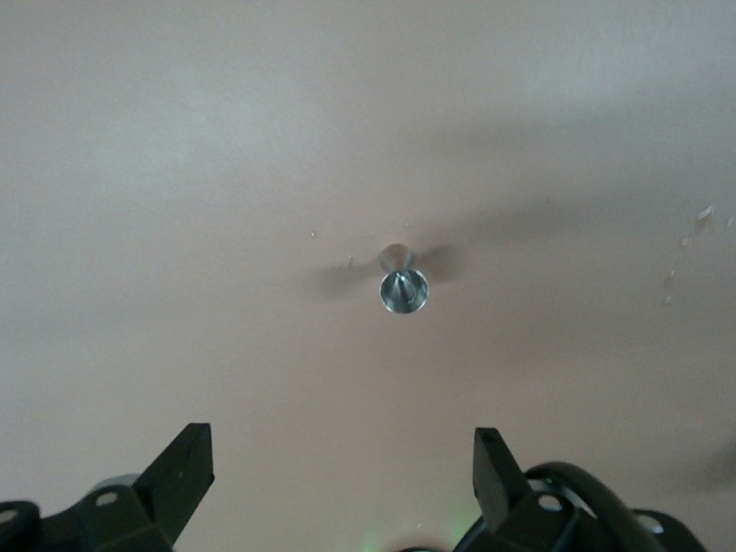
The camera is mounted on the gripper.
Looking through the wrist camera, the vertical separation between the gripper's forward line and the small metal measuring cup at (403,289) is one inch up.
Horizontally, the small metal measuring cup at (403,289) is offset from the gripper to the right.
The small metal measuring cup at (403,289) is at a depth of eighteen inches.
